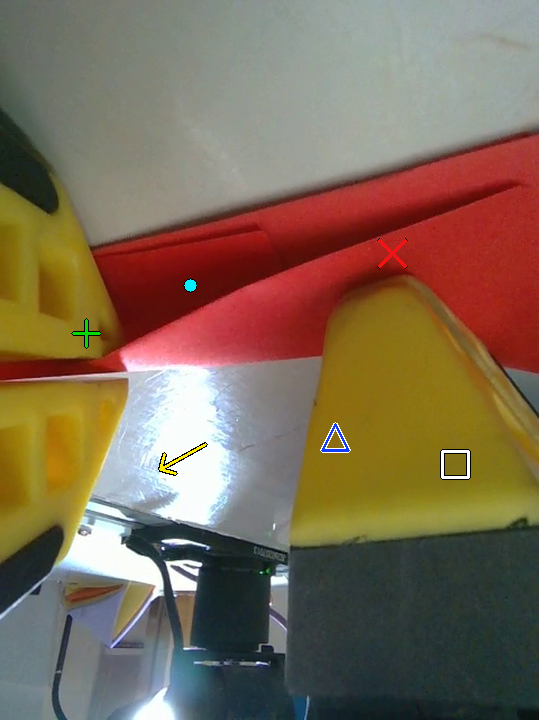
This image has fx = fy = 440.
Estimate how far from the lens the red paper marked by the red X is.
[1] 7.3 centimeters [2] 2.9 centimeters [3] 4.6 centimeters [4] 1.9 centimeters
1
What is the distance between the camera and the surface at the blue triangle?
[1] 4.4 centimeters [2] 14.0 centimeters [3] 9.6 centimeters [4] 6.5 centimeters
4
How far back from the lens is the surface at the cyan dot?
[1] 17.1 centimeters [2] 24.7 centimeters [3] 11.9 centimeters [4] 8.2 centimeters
4
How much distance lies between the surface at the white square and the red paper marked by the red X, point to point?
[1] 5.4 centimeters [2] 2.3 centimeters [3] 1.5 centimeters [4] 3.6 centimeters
4
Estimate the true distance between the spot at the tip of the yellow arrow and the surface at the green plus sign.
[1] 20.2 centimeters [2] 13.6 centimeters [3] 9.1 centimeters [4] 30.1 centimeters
2
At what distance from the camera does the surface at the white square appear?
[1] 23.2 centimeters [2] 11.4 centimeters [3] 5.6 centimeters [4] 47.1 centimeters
3
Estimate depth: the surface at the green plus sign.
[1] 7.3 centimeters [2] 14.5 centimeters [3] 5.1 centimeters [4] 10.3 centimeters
1
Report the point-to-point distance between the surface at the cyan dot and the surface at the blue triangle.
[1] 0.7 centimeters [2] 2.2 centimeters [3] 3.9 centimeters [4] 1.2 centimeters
3
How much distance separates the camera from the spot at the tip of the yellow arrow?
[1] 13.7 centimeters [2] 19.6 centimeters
2
